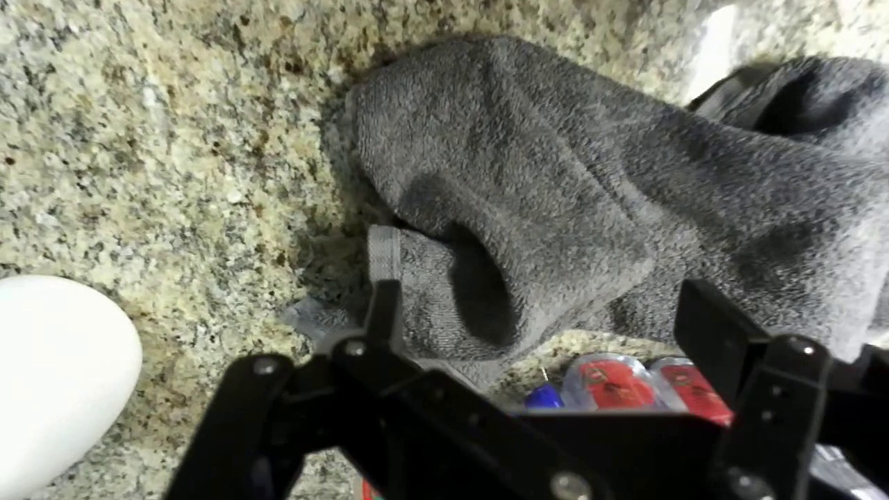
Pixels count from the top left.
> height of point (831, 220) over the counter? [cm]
8.4
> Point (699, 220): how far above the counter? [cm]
4.0
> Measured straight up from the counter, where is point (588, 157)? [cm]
2.8
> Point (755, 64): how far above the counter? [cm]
0.0
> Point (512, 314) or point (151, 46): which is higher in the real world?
point (512, 314)
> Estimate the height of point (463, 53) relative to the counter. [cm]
2.4
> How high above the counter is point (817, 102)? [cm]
4.3
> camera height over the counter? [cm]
33.2
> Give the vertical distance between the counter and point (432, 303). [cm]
6.9
